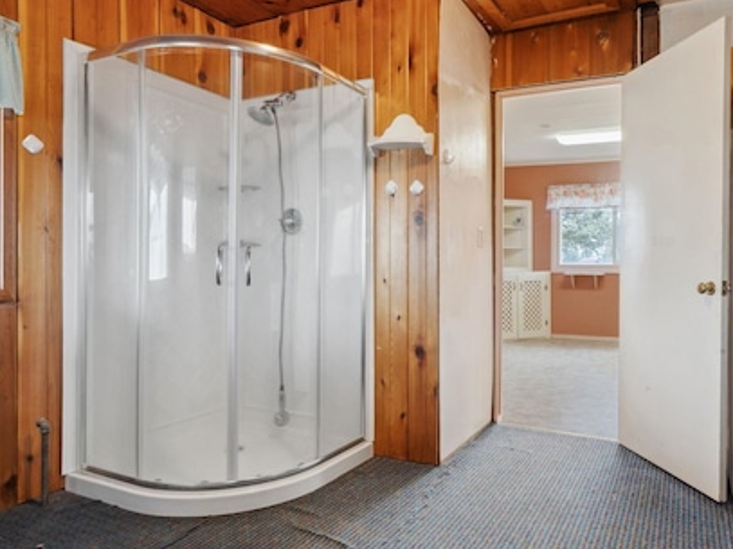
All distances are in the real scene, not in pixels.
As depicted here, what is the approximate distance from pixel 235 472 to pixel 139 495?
35cm

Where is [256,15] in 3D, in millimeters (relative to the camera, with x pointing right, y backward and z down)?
(-588, -3050, -1441)

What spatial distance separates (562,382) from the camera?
4.13 metres

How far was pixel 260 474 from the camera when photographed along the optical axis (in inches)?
88.7

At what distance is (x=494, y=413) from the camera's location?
3.15 meters

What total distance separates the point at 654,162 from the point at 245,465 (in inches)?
89.4

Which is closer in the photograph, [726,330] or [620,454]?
[726,330]

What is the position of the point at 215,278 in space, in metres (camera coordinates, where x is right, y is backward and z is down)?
(-0.63, -2.38, 0.02)

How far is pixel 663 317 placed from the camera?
2276 mm

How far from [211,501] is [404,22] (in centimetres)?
228

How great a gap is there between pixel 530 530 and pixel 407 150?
1754 mm

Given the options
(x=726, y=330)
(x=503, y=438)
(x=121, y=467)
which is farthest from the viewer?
(x=503, y=438)

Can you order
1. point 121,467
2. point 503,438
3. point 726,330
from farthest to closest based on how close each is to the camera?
point 503,438
point 121,467
point 726,330

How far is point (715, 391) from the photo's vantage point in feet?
6.41

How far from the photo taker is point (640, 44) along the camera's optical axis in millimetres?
2627

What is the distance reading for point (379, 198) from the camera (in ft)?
8.92

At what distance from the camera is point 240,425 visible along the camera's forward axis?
7.55ft

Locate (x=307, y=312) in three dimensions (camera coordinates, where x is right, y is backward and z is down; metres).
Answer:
(-0.27, -2.65, 0.18)

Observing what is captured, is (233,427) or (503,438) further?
(503,438)

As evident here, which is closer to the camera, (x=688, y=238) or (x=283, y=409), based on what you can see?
(x=688, y=238)

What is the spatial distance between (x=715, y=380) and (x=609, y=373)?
2.57 metres

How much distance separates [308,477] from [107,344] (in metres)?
1.02

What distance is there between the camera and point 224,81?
7.61ft
